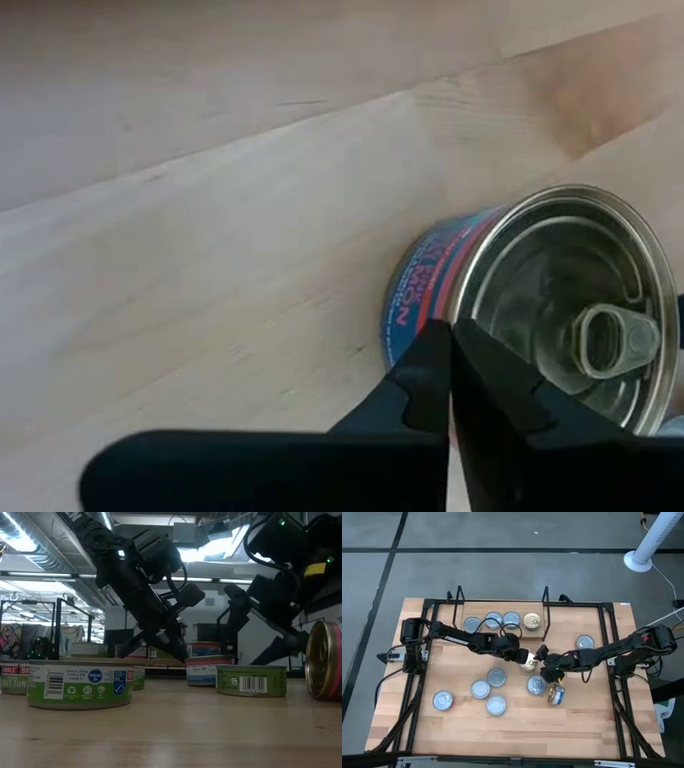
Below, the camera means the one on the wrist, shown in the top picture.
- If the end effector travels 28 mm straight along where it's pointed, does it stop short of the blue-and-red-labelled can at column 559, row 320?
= no
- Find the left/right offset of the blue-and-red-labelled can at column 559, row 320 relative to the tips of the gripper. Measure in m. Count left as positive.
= -0.035
